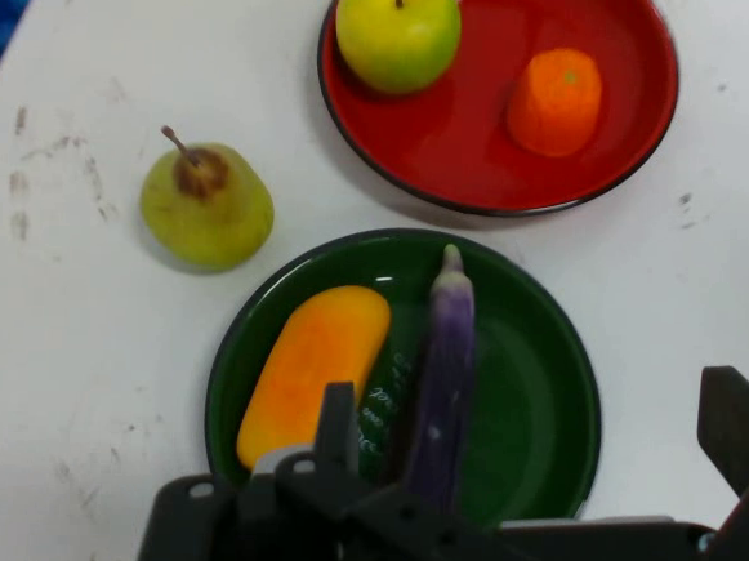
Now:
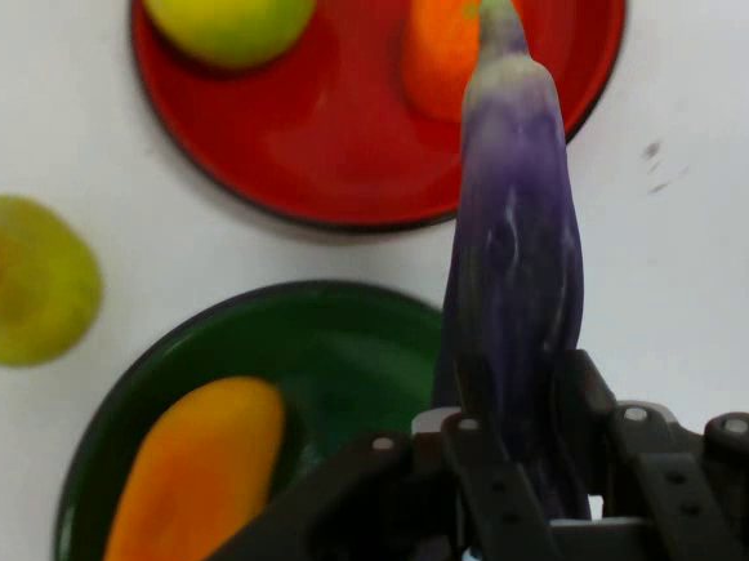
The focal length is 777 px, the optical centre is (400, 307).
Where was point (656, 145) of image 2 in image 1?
[688, 196]
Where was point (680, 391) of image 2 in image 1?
[686, 370]
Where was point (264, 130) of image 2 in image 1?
[401, 139]
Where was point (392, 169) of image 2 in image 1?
[492, 180]
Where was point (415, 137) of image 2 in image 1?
[511, 161]
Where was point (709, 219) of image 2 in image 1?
[720, 253]
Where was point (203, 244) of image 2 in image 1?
[343, 211]
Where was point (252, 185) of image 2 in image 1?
[393, 169]
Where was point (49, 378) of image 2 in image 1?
[214, 286]
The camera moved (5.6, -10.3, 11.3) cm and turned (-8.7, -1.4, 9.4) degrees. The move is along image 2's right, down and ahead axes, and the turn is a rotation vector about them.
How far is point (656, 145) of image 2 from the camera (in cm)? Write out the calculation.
In image 1: (688, 196)
Lens distortion: small
Corrected for the turn = (688, 196) rotated by (8.7, 1.4, -9.4) degrees = (688, 21)
Shift in y = 21 - 145 = -124 px
Pixels from centre = 21 - 307 = -286 px
Depth = (focal length · move down - pixels from centre · move ahead) / shift = (777 · (-10.3) - (-286) · 11.3) / (-124) = (-8003.1 - (-3231.8)) / (-124) = -4771.3 / (-124) = 38.5 cm
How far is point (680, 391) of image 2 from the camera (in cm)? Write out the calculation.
In image 1: (686, 370)
Lens distortion: small
Corrected for the turn = (686, 370) rotated by (8.7, 1.4, -9.4) degrees = (706, 203)
Shift in y = 203 - 391 = -188 px
Pixels from centre = 203 - 307 = -104 px
Depth = (focal length · move down - pixels from centre · move ahead) / shift = (777 · (-10.3) - (-104) · 11.3) / (-188) = (-8003.1 - (-1175.2)) / (-188) = -6827.9 / (-188) = 36.3 cm
